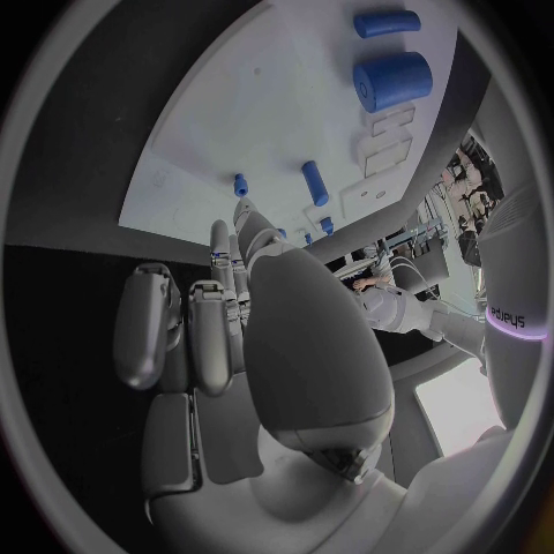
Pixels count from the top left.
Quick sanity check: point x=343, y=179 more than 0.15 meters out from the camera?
Yes
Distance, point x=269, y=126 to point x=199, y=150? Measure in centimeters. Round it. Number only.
6
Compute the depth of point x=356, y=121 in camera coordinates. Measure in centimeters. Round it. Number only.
11
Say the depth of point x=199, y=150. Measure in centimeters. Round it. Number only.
11
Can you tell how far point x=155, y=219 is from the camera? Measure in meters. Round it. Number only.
0.15
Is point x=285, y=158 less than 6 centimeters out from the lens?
No
